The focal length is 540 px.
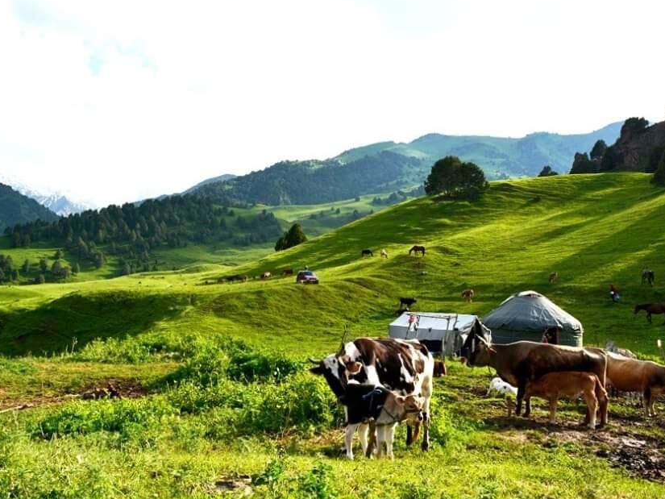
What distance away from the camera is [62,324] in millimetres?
56498

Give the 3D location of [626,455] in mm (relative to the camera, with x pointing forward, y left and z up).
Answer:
(14197, -7976, -5578)

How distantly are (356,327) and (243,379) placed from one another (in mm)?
28893

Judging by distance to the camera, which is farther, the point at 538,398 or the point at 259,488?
the point at 538,398

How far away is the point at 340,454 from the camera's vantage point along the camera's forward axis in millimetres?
12606

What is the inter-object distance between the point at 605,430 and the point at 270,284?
51.1 meters

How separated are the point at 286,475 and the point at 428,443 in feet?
18.4

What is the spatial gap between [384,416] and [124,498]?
6.23 m

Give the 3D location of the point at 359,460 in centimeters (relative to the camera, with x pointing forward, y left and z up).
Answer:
(1181, -60, -468)

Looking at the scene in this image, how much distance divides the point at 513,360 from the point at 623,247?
2337 inches

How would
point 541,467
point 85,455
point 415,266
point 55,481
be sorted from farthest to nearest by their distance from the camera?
point 415,266, point 541,467, point 85,455, point 55,481

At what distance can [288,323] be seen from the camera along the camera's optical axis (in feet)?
167

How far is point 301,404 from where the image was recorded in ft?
50.1

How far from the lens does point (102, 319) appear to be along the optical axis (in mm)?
56890

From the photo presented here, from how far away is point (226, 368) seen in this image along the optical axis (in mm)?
21874

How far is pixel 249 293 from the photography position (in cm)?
5799

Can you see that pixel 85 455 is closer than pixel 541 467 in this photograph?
Yes

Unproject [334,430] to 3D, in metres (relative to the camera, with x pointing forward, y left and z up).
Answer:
(14.70, -0.08, -5.00)

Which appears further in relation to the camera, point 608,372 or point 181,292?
point 181,292

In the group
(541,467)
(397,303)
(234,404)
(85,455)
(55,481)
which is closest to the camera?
(55,481)

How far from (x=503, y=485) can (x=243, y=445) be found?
607cm

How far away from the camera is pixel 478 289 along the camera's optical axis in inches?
2352

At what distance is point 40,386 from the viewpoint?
828 inches
